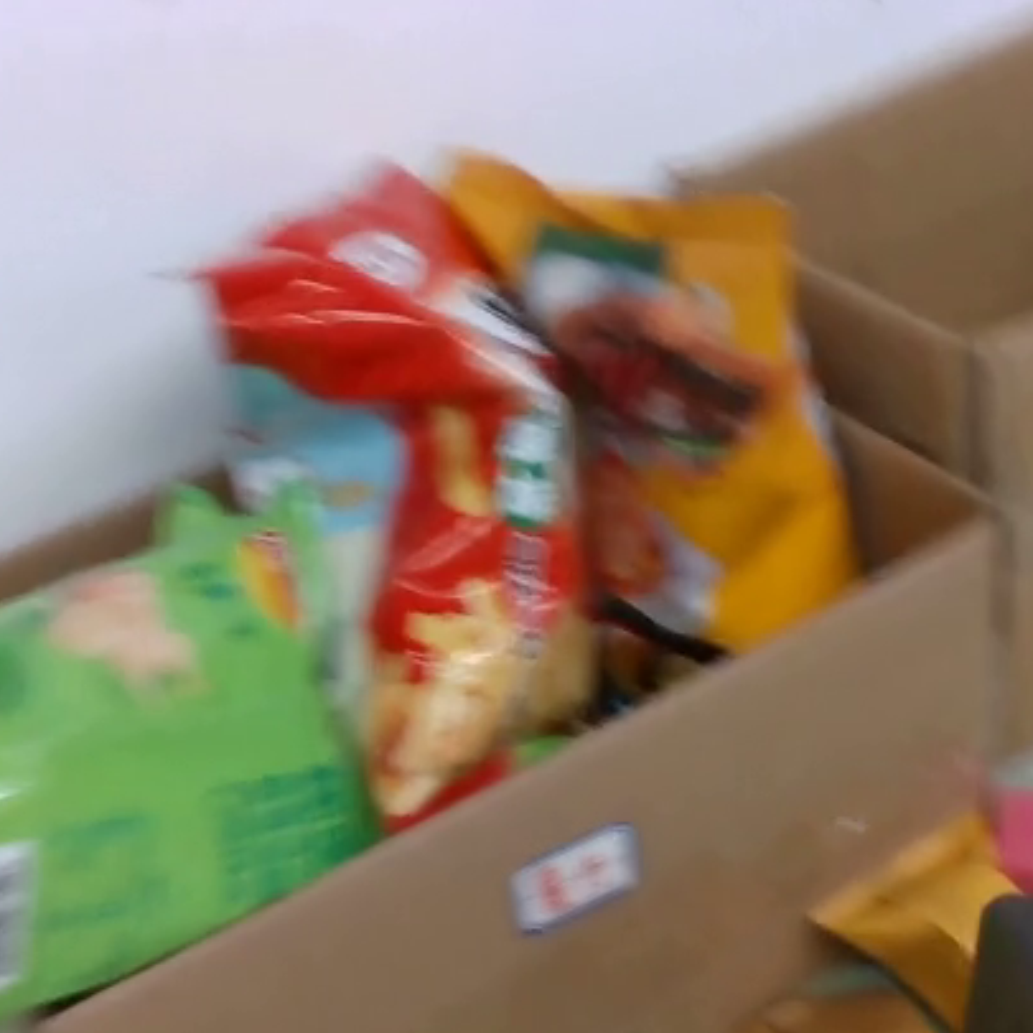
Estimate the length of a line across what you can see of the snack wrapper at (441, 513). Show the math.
True size ≈ 16.5 cm
Edges: (339, 201), (516, 740)
Size in pixels = √((516 - 339)² + (740 - 201)²) = 567 px
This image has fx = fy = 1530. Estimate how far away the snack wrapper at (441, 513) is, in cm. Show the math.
Distance from the camera = focal length × true size / size in pixels = 1530 × 16.5 / 567 = 44.5 cm
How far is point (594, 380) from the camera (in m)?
0.45
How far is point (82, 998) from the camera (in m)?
0.35
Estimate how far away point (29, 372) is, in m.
0.51
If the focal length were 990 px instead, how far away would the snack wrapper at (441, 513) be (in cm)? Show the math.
Distance from the camera = focal length × true size / size in pixels = 990 × 16.5 / 567 = 28.8 cm
